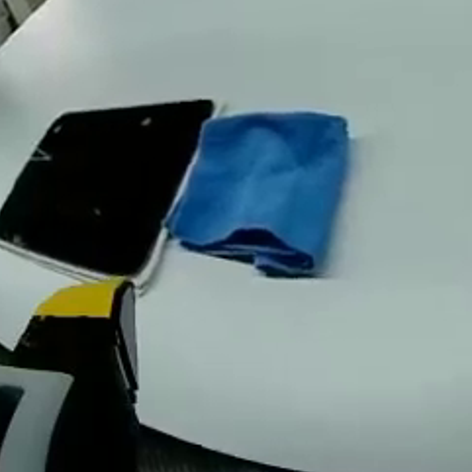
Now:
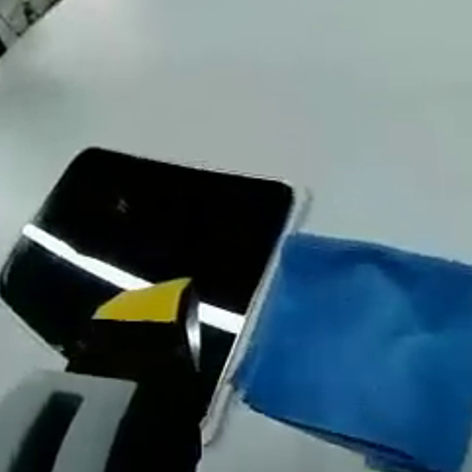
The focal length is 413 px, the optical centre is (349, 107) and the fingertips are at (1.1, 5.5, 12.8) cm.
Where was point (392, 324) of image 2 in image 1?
[274, 162]
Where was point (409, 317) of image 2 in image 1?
[288, 158]
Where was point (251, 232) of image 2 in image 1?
[182, 141]
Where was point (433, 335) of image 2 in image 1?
[303, 167]
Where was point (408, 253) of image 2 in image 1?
[283, 114]
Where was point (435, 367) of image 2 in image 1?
[303, 187]
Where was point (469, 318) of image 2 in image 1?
[325, 150]
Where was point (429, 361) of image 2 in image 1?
[299, 184]
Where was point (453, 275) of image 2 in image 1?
[314, 121]
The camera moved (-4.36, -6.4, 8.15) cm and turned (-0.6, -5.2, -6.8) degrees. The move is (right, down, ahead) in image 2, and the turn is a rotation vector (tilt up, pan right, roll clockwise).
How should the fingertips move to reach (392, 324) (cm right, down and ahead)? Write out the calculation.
Same point in image 1: (274, 162)
Lens distortion: too large to triangulate
Depth by eye ≈ 15.2 cm
Right of the camera ≈ 1.8 cm
Down from the camera ≈ 8.9 cm
Offset = (right, down, depth) - fingertips = (1.8, 8.9, 15.2) - (1.1, 5.5, 12.8) = (0.7, 3.4, 2.4) cm
Between the fingers? no
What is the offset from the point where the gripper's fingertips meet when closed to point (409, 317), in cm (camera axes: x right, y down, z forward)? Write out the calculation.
Same point in image 1: (288, 158)
Lens distortion: too large to triangulate
Depth by eye ≈ 15.3 cm
Right of the camera ≈ 2.5 cm
Down from the camera ≈ 8.7 cm
Offset = (right, down, depth) - fingertips = (2.5, 8.7, 15.3) - (1.1, 5.5, 12.8) = (1.4, 3.2, 2.5) cm
Between the fingers? no
